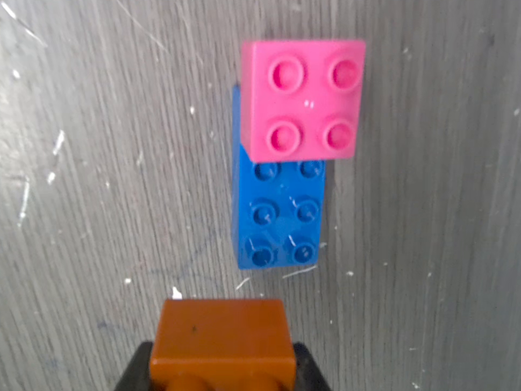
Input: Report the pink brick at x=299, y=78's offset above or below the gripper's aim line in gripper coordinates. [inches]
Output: up 2.4 in
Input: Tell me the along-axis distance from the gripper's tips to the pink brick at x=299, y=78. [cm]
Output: 3.1 cm
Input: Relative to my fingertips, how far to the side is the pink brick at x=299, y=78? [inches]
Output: right 0.6 in
